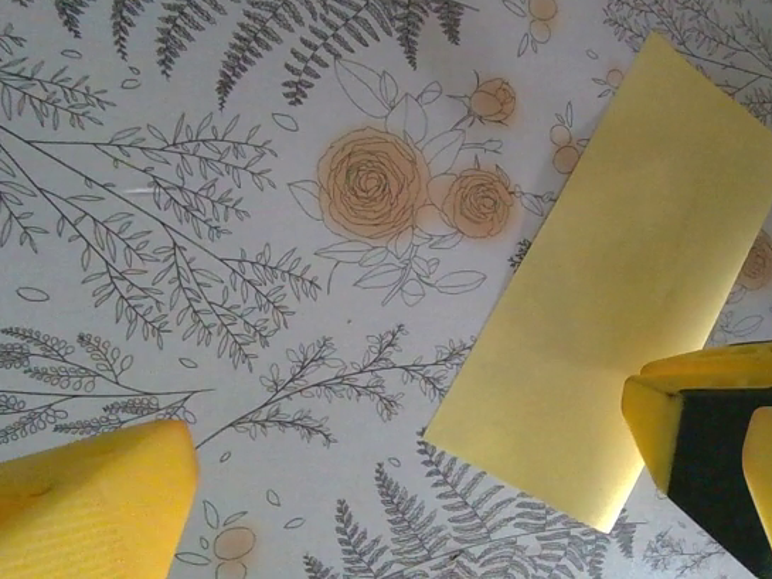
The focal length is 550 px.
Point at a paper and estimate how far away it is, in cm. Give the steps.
Position in the image: (623, 296)
Endpoints: (514, 487), (724, 93)
Apparent span = sqrt((724 - 514)**2 + (487 - 93)**2) = 446 px
Real span ~ 19.8 cm
Depth = focal length * real span / apparent span = 550 * 19.8 / 446 = 24.4 cm
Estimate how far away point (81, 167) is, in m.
0.16
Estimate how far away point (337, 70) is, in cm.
19.0
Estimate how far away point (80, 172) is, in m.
0.16
